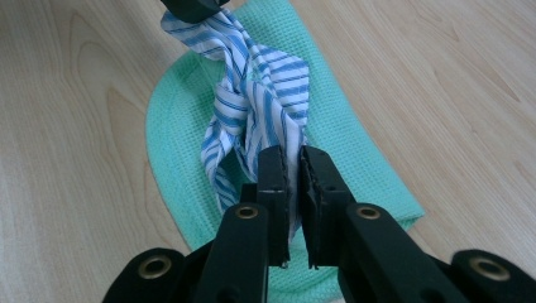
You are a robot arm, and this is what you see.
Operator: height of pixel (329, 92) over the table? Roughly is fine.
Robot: about 2 centimeters
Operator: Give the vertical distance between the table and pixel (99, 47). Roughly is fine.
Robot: about 0 centimeters
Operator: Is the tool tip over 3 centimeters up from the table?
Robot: yes
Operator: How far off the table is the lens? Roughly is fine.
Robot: about 15 centimeters
